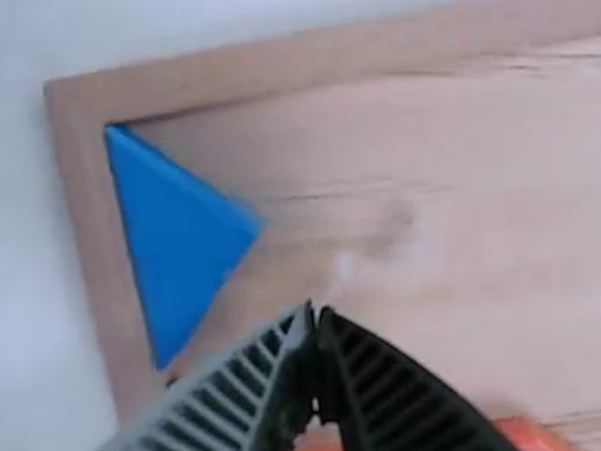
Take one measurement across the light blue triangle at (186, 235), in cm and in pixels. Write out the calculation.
Physical size: about 2.6 cm
Opposite edges: (130, 248), (258, 219)
Apparent size = sqrt((258 - 130)^2 + (248 - 219)^2) = 131 px
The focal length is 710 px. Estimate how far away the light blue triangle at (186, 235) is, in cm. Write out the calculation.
Depth = focal length * physical size / apparent size = 710 * 2.6 / 131 = 14.1 cm
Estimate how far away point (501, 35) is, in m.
0.135
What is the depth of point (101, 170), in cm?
14.0
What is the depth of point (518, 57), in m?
0.136
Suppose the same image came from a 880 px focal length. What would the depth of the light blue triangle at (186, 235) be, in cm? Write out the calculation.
Depth = focal length * physical size / apparent size = 880 * 2.6 / 131 = 17.5 cm
